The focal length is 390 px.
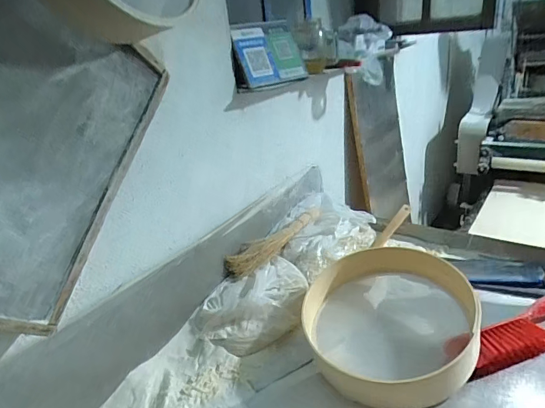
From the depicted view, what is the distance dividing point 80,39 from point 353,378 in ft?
1.97

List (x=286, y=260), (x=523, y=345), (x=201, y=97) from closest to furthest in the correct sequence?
(x=523, y=345), (x=201, y=97), (x=286, y=260)

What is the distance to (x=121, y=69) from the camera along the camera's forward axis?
1.797 ft

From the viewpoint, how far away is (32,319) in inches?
19.38

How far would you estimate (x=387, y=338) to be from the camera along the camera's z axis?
73.3 cm

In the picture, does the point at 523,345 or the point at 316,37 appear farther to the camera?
the point at 316,37

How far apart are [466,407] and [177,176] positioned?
603 mm

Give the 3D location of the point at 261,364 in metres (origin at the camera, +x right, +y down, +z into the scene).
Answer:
(-0.021, 0.290, 0.710)

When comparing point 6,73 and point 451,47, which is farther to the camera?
point 451,47

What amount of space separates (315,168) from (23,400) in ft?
2.64

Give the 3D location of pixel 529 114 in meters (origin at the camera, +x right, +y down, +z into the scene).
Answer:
(1.086, -0.379, 1.666)

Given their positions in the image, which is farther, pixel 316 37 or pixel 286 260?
pixel 316 37

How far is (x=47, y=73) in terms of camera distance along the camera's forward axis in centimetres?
47.1

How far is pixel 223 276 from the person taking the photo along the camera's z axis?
824 millimetres

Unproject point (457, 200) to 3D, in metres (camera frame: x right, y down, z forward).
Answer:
(0.937, -0.016, 1.995)

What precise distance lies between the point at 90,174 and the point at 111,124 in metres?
0.07

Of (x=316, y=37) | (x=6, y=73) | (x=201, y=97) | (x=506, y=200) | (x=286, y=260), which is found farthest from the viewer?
(x=506, y=200)

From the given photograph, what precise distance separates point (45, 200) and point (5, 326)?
6.09 inches

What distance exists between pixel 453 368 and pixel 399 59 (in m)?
1.08

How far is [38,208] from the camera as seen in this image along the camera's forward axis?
1.600 feet

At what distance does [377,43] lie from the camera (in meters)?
1.15

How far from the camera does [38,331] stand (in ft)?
1.62

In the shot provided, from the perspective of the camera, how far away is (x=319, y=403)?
64.0 centimetres
